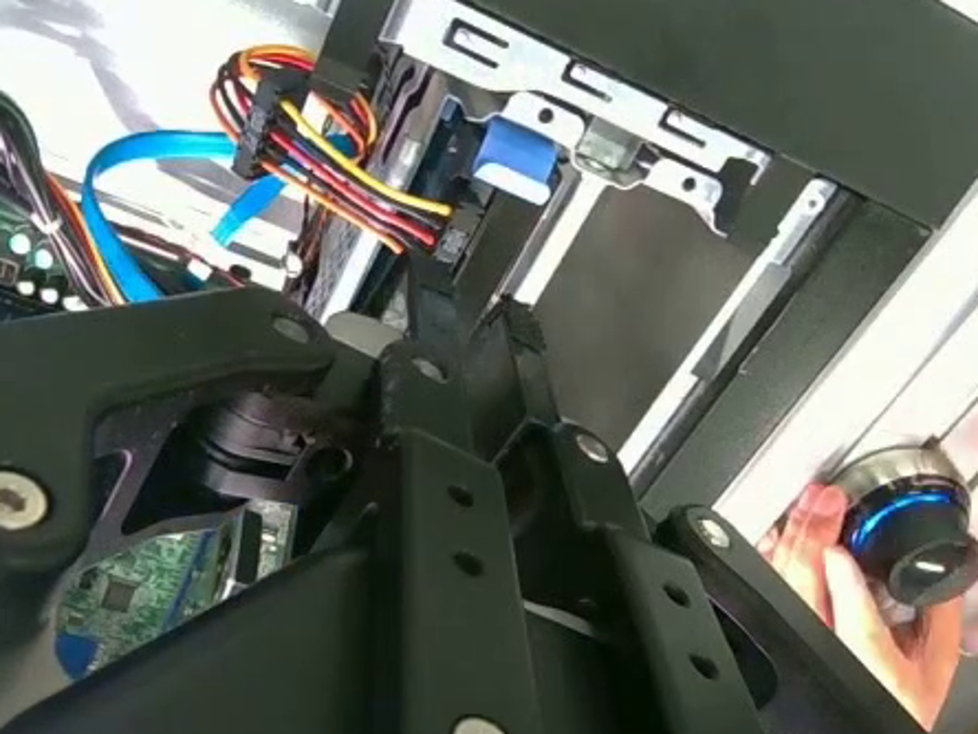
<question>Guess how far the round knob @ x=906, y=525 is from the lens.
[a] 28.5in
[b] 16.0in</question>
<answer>[b] 16.0in</answer>
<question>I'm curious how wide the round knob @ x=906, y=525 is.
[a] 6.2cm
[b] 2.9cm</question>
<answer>[a] 6.2cm</answer>
